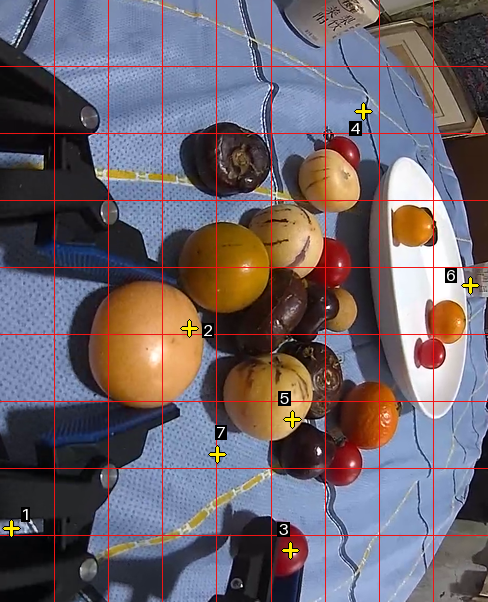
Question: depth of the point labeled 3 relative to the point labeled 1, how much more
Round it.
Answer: 2 in

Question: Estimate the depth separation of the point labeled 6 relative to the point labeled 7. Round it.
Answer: 13 in

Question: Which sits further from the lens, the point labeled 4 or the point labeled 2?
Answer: The point labeled 4

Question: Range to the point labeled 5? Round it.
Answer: 5 in

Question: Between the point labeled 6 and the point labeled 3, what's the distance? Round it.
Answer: 21 in

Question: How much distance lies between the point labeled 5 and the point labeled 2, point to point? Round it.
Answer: 2 in

